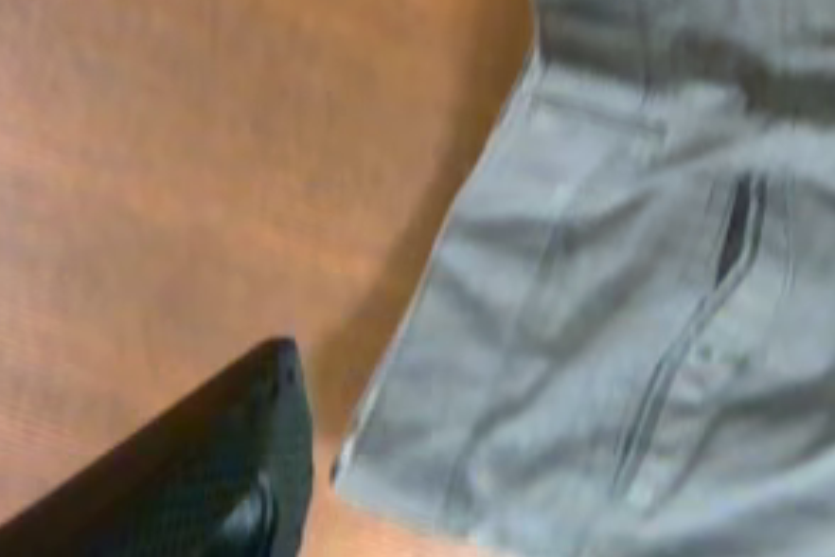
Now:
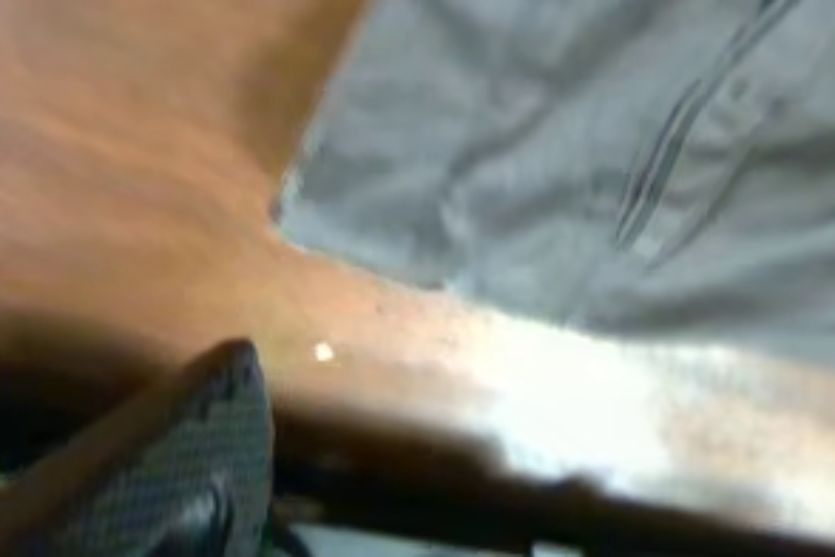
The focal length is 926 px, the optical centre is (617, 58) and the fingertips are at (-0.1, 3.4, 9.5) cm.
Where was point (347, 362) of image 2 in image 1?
out of view
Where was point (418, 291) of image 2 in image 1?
[449, 542]
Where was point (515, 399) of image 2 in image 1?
out of view
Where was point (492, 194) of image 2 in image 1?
[509, 451]
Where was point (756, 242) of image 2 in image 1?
[735, 488]
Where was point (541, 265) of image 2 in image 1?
[551, 514]
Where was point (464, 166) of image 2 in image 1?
[485, 427]
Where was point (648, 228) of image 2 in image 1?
[640, 477]
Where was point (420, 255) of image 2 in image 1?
[450, 507]
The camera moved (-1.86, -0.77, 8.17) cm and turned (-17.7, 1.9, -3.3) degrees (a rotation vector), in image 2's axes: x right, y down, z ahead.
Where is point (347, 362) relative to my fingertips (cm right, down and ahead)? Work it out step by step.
Same point in image 1: out of view, so can't triangulate
Estimated depth ≈ 27.9 cm
Right of the camera = (x - centre x) * depth / focal length = (347 - 617) * 27.9 / 926 = -8.1 cm
Down from the camera = (y - centre y) * depth / focal length = (362 - 58) * 27.9 / 926 = 9.2 cm
From the fingertips = (right, down, depth) - fingertips = (-8.1, 9.2, 27.9) - (-0.1, 3.4, 9.5) = (-8.0, 5.8, 18.4) cm
If I closed now, would that point be between the fingertips? no
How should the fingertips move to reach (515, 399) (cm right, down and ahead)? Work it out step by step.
Same point in image 1: out of view, so can't triangulate
Estimated depth ≈ 30.2 cm
Right of the camera = (x - centre x) * depth / focal length = (515 - 617) * 30.2 / 926 = -3.3 cm
Down from the camera = (y - centre y) * depth / focal length = (399 - 58) * 30.2 / 926 = 11.1 cm
From the fingertips = (right, down, depth) - fingertips = (-3.3, 11.1, 30.2) - (-0.1, 3.4, 9.5) = (-3.2, 7.7, 20.7) cm
If I closed now, would that point be between the fingertips? no
